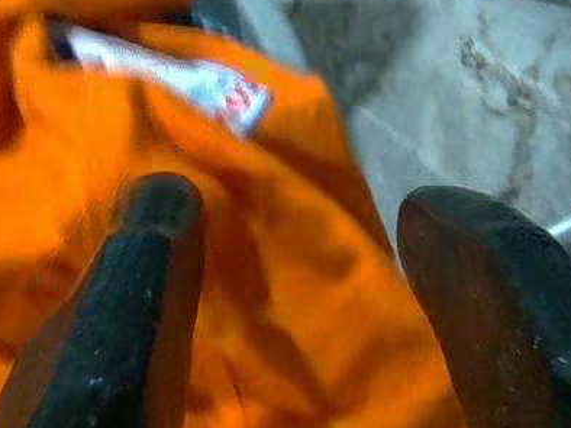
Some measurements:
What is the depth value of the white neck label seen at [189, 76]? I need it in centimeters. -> ~14.2 centimeters
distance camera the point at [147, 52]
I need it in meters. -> ~0.148 meters
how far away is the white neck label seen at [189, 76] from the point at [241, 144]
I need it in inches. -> ~1.0 inches
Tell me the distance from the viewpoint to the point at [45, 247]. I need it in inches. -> ~4.6 inches
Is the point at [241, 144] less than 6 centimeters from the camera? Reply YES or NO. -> NO
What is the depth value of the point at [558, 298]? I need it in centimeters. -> ~6.4 centimeters
